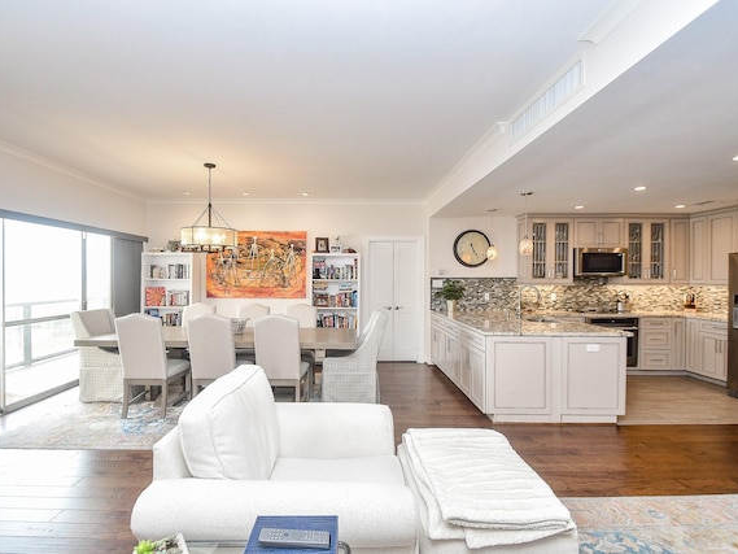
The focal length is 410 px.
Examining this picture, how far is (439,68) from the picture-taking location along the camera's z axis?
2341 millimetres

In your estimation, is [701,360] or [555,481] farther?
[701,360]

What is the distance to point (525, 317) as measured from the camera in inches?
219

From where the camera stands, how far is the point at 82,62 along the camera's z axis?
2333 mm

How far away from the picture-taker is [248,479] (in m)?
1.54

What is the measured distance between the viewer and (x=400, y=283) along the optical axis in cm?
653

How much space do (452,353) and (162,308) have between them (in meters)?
4.21

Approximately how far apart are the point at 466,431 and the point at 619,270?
16.1 ft

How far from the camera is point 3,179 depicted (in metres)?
3.88

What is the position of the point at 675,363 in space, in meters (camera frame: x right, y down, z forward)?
(4.19, 1.19, 5.67)

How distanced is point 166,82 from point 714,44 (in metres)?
2.76

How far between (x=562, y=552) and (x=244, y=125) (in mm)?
3238

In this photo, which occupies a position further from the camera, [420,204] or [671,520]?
[420,204]

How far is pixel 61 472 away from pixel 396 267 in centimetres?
469

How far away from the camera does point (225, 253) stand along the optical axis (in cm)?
630

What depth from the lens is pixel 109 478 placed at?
109 inches

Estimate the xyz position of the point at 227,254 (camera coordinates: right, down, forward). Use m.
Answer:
(-2.14, -0.33, 6.28)

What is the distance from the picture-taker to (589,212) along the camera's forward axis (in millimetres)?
5878

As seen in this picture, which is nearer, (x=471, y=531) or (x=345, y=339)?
(x=471, y=531)

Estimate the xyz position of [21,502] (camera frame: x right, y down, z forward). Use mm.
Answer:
(-2076, 1348, 2478)

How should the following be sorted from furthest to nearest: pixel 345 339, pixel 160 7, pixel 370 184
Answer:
pixel 370 184
pixel 345 339
pixel 160 7

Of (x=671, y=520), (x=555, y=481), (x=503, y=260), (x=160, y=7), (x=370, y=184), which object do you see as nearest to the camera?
(x=160, y=7)

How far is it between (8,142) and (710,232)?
8077mm
